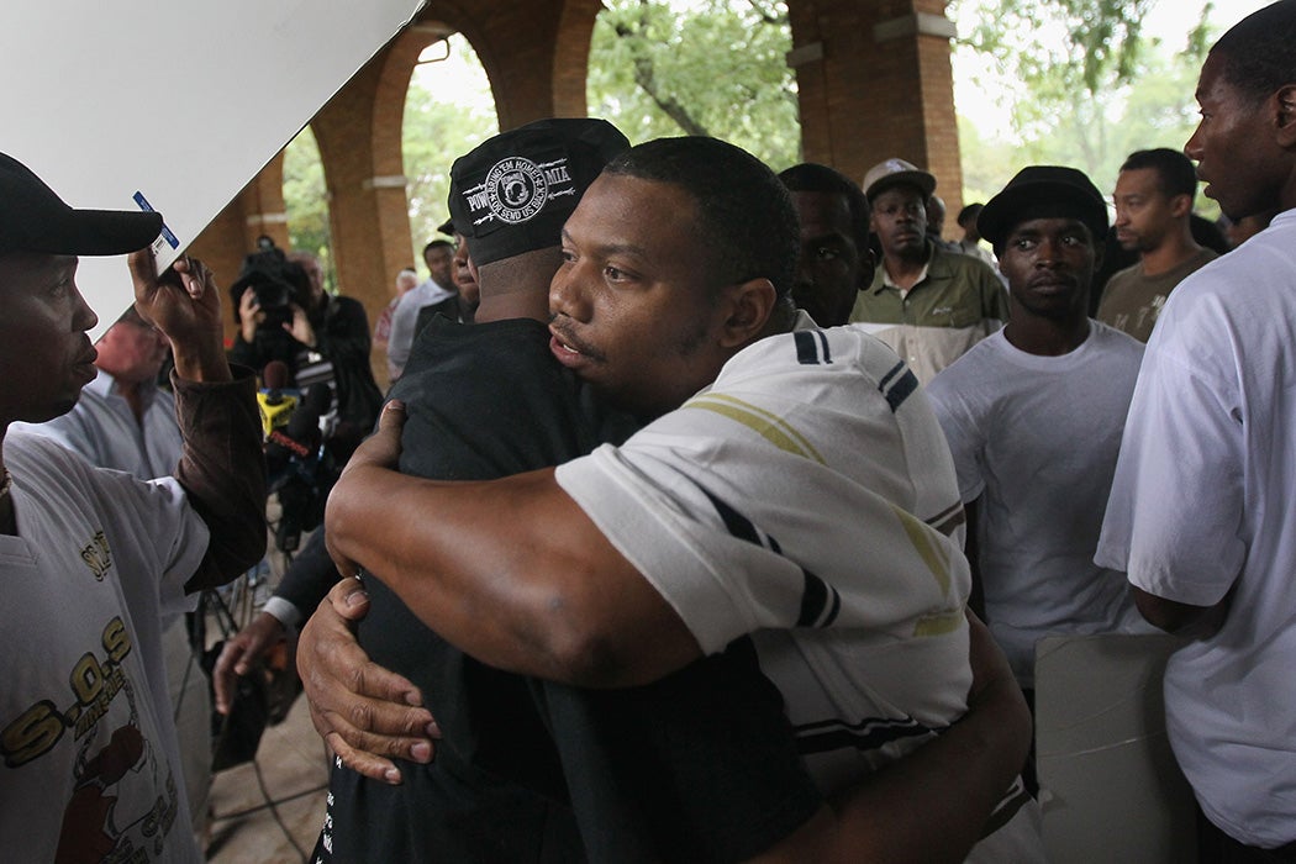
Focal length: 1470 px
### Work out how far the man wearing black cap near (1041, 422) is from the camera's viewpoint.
Approx. 2.637 m

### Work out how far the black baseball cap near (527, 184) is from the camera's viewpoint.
Approx. 1.762 m

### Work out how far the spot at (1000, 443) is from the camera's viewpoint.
Approx. 2.652 m

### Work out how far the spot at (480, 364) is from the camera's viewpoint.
Approx. 1.628 m

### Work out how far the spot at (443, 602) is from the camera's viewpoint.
Approx. 1.476 m

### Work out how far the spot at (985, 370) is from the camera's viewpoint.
Approx. 2.730 m

